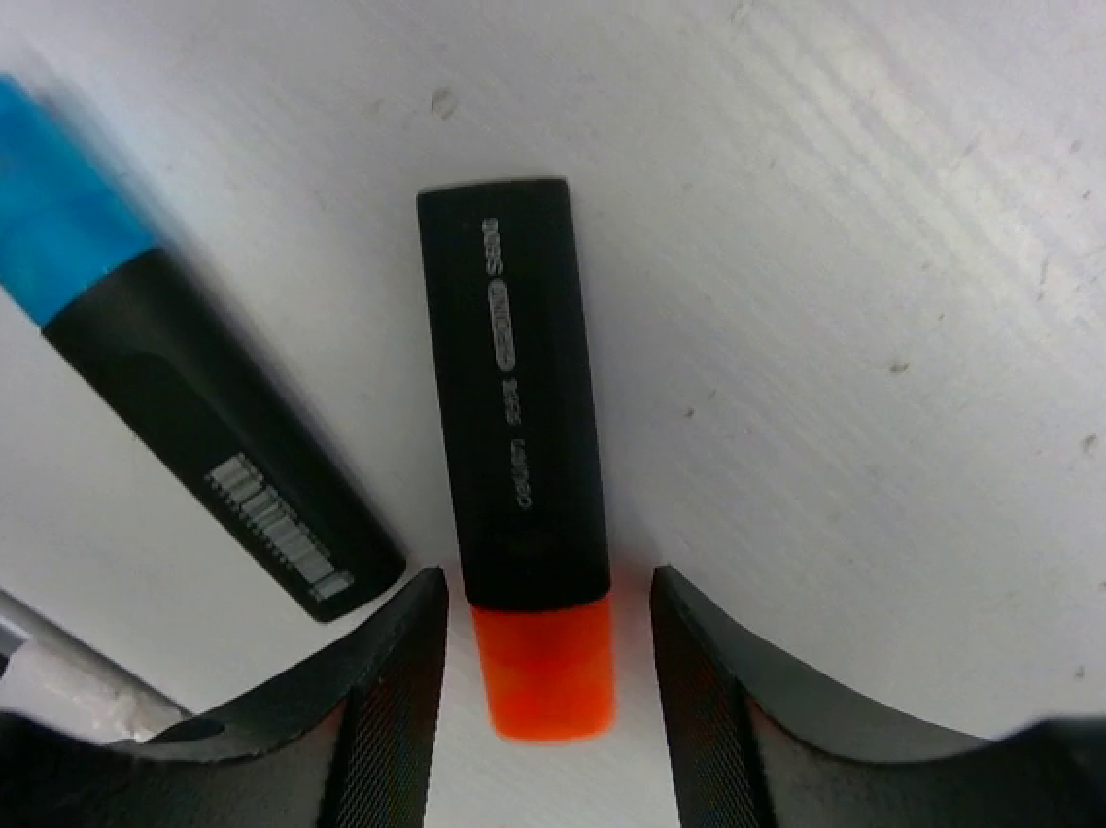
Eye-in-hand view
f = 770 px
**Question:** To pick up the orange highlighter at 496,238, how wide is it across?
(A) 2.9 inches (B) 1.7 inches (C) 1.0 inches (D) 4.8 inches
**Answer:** C

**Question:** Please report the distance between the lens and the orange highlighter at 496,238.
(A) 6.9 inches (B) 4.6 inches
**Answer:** B

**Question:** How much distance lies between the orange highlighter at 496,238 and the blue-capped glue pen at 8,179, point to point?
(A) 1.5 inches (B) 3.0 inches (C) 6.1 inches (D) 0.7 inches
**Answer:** B

